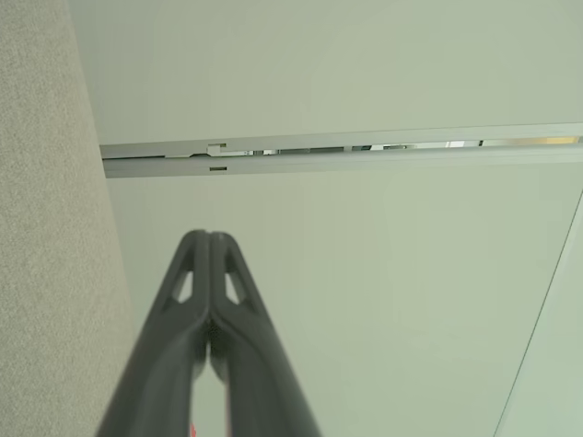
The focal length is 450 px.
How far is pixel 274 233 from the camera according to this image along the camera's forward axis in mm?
886

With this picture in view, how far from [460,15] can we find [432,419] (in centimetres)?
91.7

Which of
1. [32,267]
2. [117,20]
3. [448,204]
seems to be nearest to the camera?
[32,267]

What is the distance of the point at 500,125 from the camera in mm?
824

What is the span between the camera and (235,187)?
2.807 ft

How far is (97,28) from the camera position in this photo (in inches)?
27.93

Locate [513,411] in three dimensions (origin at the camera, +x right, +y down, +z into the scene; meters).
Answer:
(0.525, 0.466, 1.194)

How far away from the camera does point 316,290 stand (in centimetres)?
95.7

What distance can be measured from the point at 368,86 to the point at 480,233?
0.362 meters

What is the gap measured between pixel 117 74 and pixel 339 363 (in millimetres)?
776

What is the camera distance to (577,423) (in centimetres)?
123.0

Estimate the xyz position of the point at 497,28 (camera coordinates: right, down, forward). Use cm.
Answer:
(30.5, -28.7, 75.2)

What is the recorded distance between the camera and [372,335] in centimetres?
102.8

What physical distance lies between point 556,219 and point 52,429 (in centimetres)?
92.2

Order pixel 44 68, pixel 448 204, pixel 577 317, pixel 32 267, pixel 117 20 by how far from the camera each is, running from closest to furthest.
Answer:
pixel 32 267
pixel 44 68
pixel 117 20
pixel 448 204
pixel 577 317

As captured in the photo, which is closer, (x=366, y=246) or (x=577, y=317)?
(x=366, y=246)

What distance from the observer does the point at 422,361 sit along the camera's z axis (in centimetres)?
107.8

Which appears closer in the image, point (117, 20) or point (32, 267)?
point (32, 267)

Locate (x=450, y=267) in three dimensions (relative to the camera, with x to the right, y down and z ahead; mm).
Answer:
(303, 95, 958)

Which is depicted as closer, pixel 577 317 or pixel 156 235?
pixel 156 235

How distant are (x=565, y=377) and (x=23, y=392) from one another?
1214 millimetres

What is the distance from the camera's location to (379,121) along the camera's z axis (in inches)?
31.60

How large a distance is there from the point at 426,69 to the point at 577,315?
25.43 inches
